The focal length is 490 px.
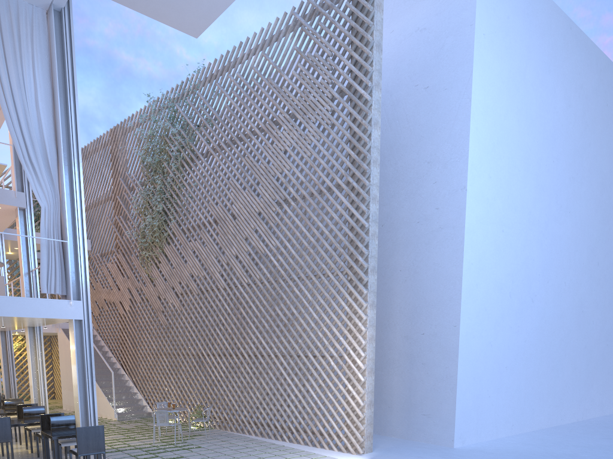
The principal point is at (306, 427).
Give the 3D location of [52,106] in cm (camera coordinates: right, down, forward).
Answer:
(-216, -274, 420)

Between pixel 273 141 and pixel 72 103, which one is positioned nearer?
pixel 72 103

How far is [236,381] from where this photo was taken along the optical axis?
5.82 meters

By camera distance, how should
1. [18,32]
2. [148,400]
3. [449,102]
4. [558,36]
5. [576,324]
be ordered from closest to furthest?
1. [18,32]
2. [449,102]
3. [558,36]
4. [576,324]
5. [148,400]

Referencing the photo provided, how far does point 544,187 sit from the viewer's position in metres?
5.53

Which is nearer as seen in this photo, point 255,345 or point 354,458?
point 354,458

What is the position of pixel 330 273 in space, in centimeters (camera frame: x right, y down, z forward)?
(23, -144, 460)

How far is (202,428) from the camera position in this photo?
19.9 feet

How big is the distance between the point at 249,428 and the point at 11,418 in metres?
2.57

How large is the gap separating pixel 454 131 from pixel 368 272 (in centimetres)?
165

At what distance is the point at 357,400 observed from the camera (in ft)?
14.9

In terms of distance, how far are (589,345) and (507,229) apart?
106 inches

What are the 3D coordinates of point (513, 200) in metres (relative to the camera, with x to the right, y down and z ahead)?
(2.16, -2.37, 5.14)

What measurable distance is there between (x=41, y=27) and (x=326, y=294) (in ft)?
10.4

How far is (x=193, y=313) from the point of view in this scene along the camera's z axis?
20.6ft

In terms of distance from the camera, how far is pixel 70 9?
4.07m

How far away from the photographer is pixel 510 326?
17.7 ft

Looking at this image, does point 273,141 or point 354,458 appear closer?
point 354,458

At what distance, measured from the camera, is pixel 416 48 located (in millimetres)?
4861

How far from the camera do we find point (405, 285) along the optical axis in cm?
524

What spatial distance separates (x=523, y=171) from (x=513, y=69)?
93 cm

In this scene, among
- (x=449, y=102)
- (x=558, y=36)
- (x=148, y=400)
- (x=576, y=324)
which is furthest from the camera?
(x=148, y=400)

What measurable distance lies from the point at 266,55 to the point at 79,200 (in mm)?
2374
